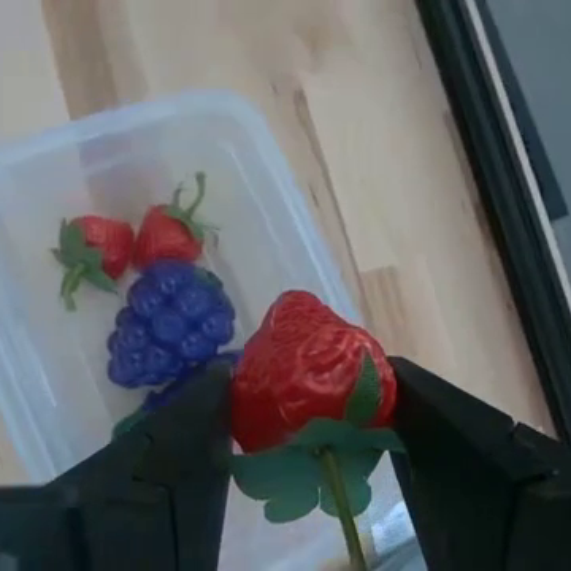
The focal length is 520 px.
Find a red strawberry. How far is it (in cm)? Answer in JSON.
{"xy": [308, 349], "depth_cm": 9.2}
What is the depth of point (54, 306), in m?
0.249
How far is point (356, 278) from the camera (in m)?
0.291
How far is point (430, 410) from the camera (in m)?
0.084
